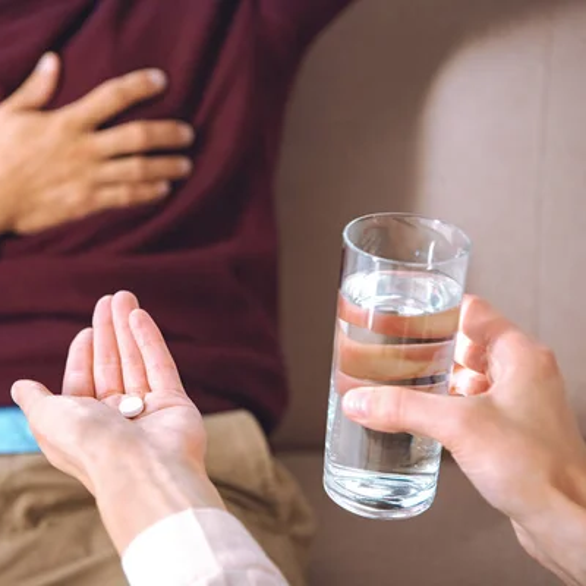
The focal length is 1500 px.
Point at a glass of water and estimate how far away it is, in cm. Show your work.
Location: (391, 352)
Endpoints: (371, 516), (409, 214)
Size in the image = √((409 − 371)² + (516 − 214)²) = 304 px
Actual size ≈ 14.8 cm
Depth = focal length × actual size ÷ size in the image = 1500 × 14.8 ÷ 304 = 73.0 cm
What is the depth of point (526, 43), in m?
1.028
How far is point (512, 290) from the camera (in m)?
1.055
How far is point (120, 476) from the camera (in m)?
0.693
